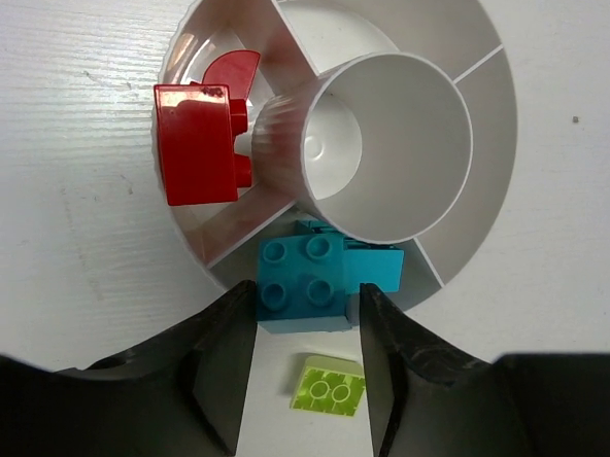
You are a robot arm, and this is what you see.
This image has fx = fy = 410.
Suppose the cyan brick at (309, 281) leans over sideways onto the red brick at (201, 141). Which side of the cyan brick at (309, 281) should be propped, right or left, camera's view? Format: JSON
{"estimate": "left"}
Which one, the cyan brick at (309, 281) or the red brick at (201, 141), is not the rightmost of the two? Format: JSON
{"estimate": "the red brick"}
